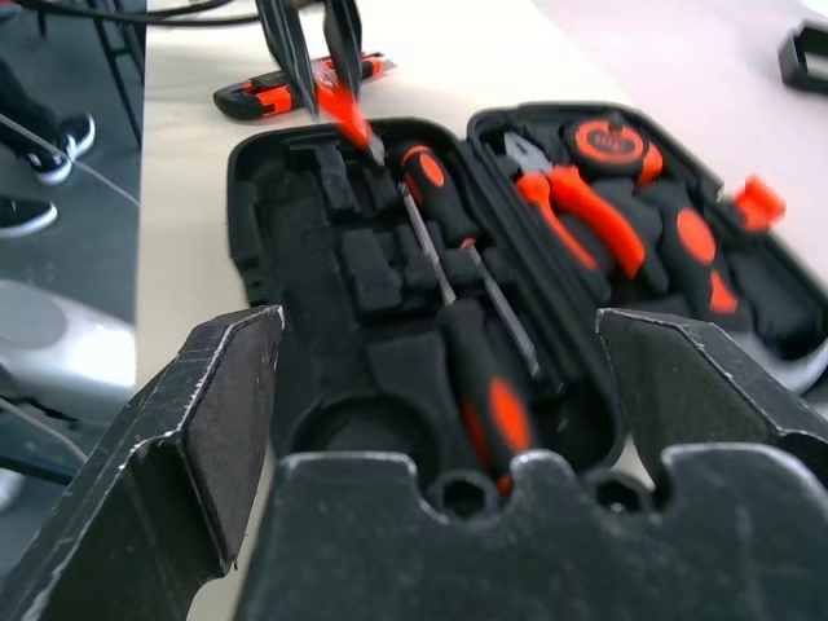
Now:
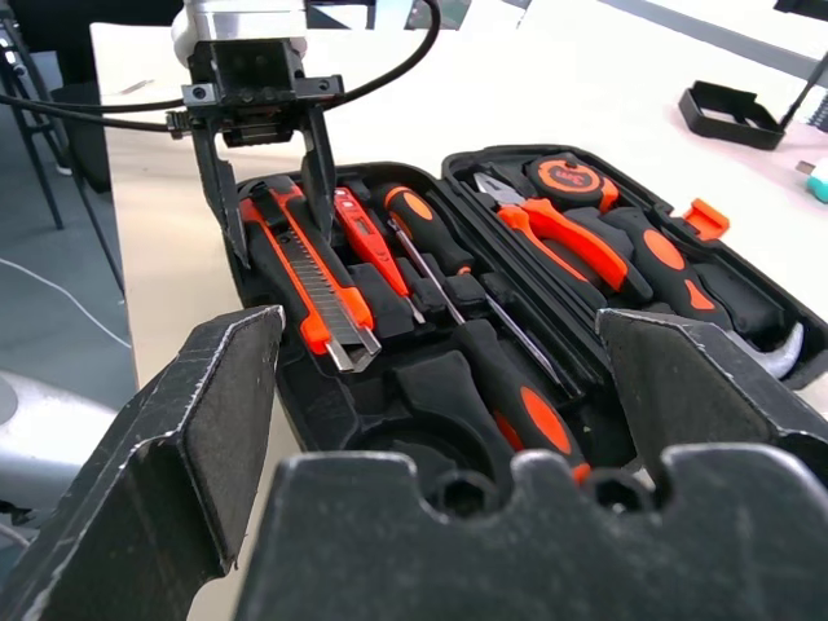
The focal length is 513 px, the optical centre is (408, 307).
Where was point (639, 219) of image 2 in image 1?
[679, 196]
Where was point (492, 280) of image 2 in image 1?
[494, 256]
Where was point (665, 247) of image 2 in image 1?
[699, 232]
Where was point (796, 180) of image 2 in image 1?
out of view
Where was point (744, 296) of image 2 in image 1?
[779, 295]
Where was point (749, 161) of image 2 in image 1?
out of view
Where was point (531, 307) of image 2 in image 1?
[528, 289]
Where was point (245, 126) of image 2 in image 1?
moved
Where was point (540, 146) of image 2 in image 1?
[584, 104]
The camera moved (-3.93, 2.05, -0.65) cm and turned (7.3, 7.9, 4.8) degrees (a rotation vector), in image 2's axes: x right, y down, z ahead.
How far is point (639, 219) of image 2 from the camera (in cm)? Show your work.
In image 1: (679, 196)
Lens distortion: small
Corrected for the turn = (679, 196) rotated by (-7.3, -7.9, -4.8) degrees = (583, 250)
Shift in x = 583 - 639 = -56 px
Pixels from centre = 583 - 408 = 175 px
Depth = (focal length * move right - pixels from centre * move ahead) / shift = (513 * (-3.93) - 175 * (-0.65)) / (-56) = (-2016.09 - (-113.75)) / (-56) = -1902.34 / (-56) = 34.0 cm
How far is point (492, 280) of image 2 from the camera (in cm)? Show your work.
In image 1: (494, 256)
Lens distortion: small
Corrected for the turn = (494, 256) rotated by (-7.3, -7.9, -4.8) degrees = (420, 318)
Shift in x = 420 - 492 = -72 px
Pixels from centre = 420 - 408 = 12 px
Depth = (focal length * move right - pixels from centre * move ahead) / shift = (513 * (-3.93) - 12 * (-0.65)) / (-72) = (-2016.09 - (-7.8)) / (-72) = -2008.29 / (-72) = 27.9 cm
